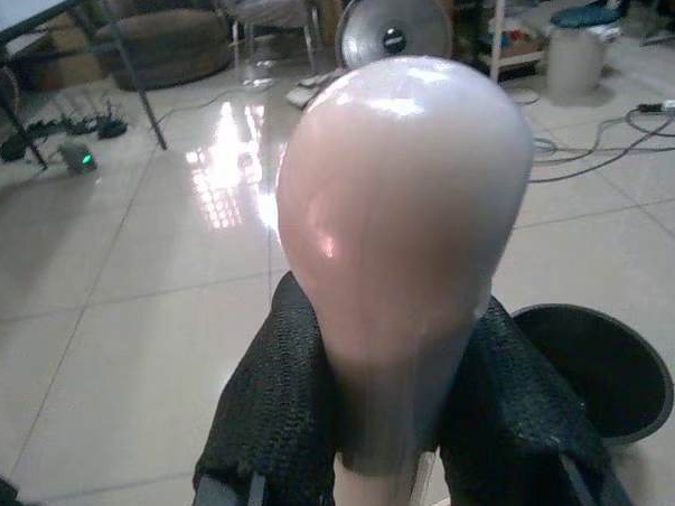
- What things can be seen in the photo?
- A smooth rounded pale object, black textured gripper pads, a dark round bin, a fan, cables, a chair and a tiled floor.
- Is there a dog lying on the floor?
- No, there's no dog.
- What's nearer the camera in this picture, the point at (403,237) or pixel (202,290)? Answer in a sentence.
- From the camera's viewpoint, the closer of the point at (403,237) and pixel (202,290) is the point at (403,237).
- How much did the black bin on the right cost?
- The photo doesn't show what the bin cost, so I can't tell.
